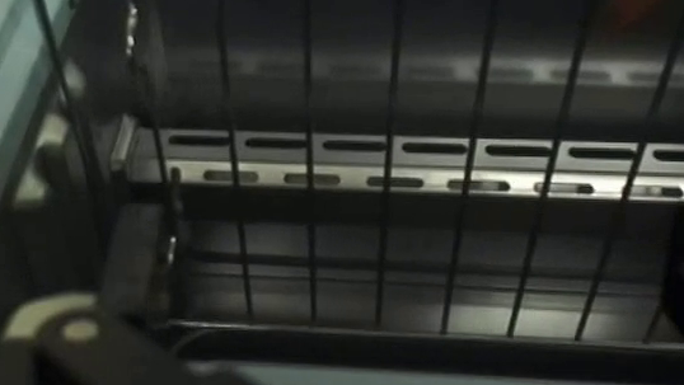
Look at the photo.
Input: Estimate the true distance between the point at [173, 120] and the point at [643, 252]. Measure in centimeters. Roughly is fine.
Output: 17 cm
Input: What is the depth value of the point at [617, 195]? Measure in centimeters. Roughly is fine.
Output: 33 cm
Input: Tell me how far into the scene the point at [116, 160] sits, measured from the camera. Measure in centimeters. Roughly is fine.
Output: 31 cm
Input: What's the camera depth reading for the point at [526, 70]? Measure in centimeters. Roughly is fine.
Output: 33 cm
Input: Tell me how far into the scene the point at [173, 120] sits, measured from the camera. Measure in centimeters. Roughly is fine.
Output: 34 cm
Input: How far does the point at [187, 270] lie from the point of view of this shot? Measure in centimeters. Roughly is fine.
Output: 36 cm
Input: How far off is the point at [643, 252] from whoever took this picture? Measure in centimeters. Roughly is fine.
Output: 34 cm
